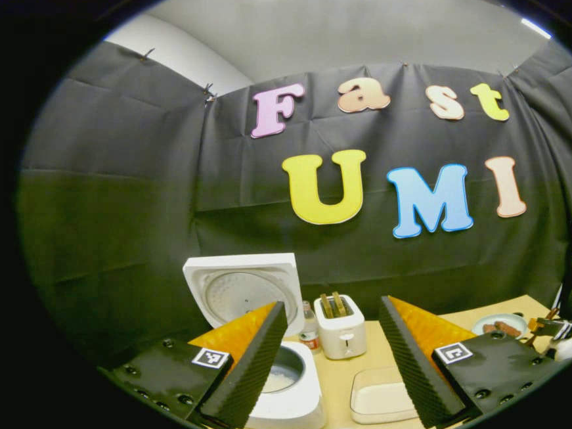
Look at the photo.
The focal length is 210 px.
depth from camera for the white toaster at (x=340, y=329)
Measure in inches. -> The depth is 18.9 in.
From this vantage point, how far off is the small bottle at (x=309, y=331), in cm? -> I'd say 56.4 cm.
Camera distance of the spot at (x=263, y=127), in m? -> I'd say 1.007 m.
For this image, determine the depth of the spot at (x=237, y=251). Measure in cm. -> Maybe 98.2 cm.
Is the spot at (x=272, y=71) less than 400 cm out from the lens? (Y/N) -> Y
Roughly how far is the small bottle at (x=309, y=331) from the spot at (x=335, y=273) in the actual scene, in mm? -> Around 332 mm, point to point.
